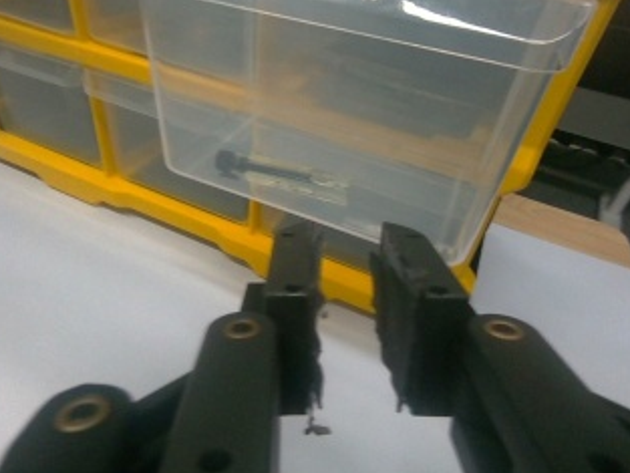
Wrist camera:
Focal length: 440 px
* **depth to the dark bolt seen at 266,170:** 0.163 m
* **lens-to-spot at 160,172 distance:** 0.298 m
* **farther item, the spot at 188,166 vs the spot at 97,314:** the spot at 97,314
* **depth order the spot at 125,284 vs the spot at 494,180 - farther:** the spot at 125,284
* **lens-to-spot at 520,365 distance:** 0.062 m
